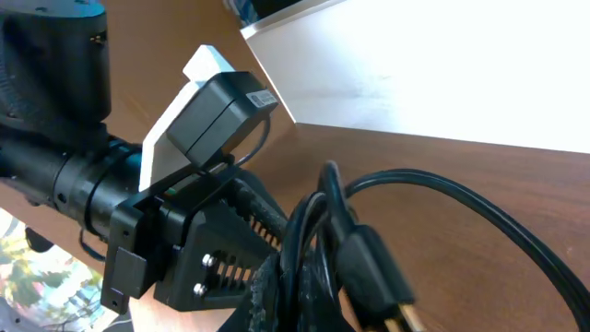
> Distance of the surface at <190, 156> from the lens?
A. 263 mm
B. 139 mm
B
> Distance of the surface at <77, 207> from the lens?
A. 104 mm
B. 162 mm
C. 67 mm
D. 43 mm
B
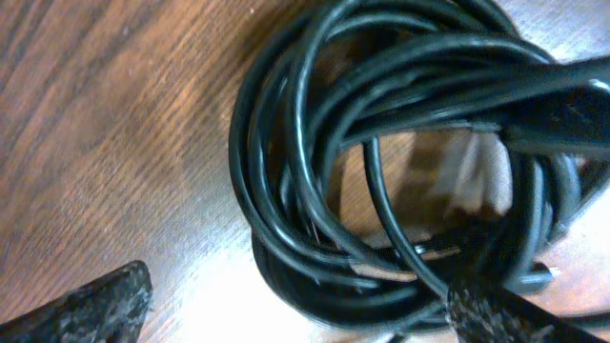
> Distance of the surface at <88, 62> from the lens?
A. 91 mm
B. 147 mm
A
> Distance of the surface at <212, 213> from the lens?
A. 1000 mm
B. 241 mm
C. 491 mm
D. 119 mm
D
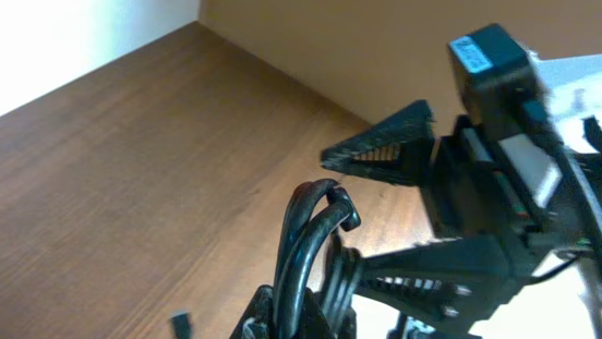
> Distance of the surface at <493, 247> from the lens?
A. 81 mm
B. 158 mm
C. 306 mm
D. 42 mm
B
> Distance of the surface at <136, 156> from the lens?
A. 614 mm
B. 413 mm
A
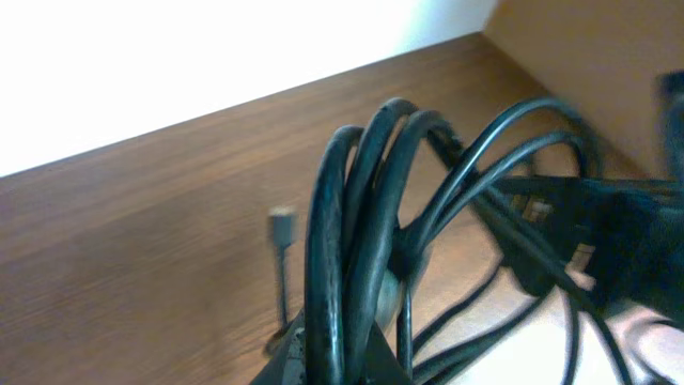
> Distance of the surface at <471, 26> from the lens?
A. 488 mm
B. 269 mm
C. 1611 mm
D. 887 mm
D
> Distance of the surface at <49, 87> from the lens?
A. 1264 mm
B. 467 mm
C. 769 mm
B
